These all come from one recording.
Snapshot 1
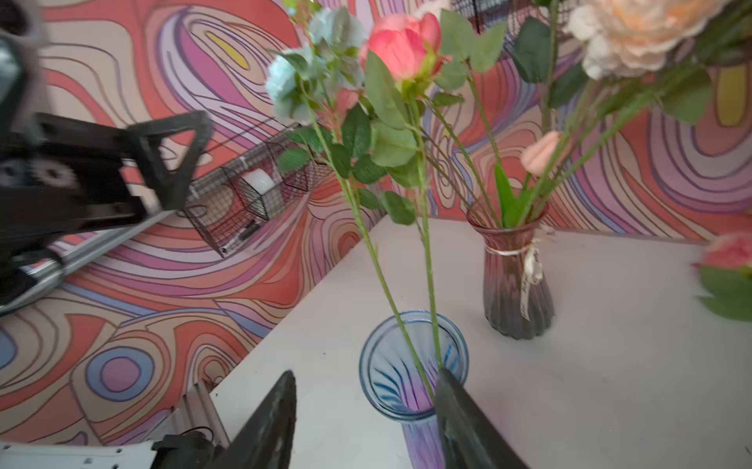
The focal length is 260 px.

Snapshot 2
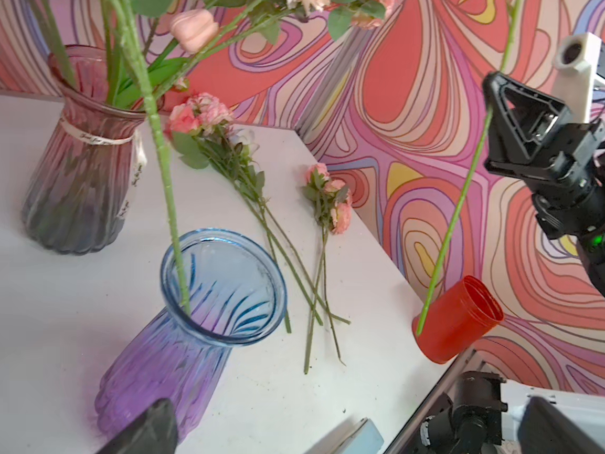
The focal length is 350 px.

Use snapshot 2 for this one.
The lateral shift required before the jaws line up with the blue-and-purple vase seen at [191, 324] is 102 millimeters to the left.
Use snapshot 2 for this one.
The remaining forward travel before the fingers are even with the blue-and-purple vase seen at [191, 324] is 119 millimeters.
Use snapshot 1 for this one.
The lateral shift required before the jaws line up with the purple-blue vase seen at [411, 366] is 56 millimeters to the right.
